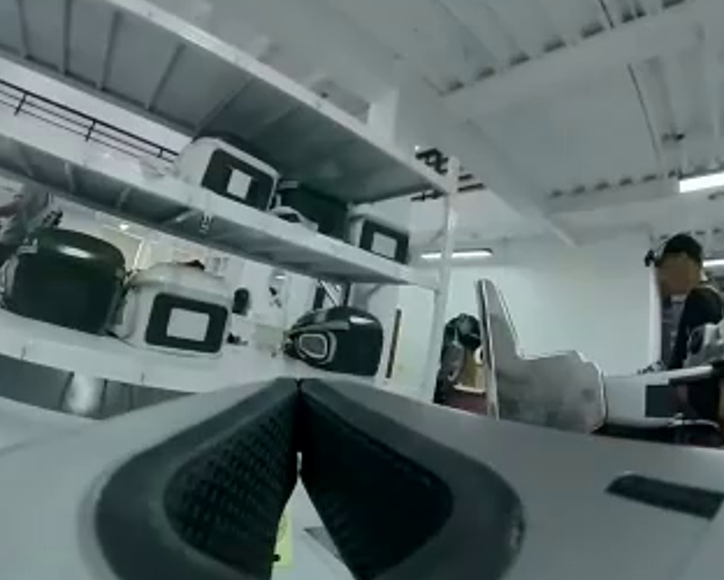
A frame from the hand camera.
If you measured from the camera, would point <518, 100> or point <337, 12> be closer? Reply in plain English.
Point <337, 12> is nearer.
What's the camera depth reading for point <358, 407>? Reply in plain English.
It's roughly 0.10 m from the lens.
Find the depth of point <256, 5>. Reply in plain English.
Looks like 1.34 m.
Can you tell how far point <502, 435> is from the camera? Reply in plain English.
Around 0.09 m.
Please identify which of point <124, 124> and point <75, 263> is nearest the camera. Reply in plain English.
Point <75, 263> is closer.
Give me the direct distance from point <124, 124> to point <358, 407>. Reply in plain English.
About 5.37 m apart.
